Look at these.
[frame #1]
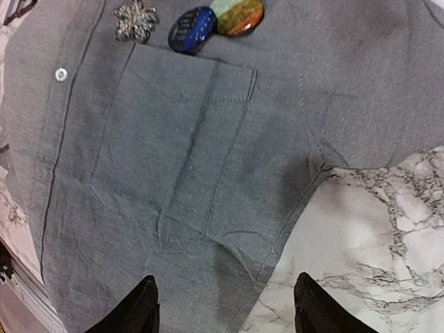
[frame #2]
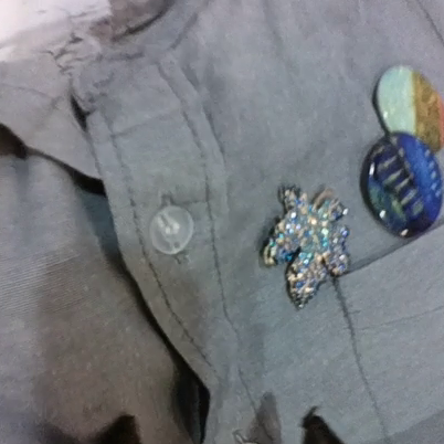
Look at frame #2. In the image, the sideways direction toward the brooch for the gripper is right.
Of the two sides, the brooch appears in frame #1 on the left.
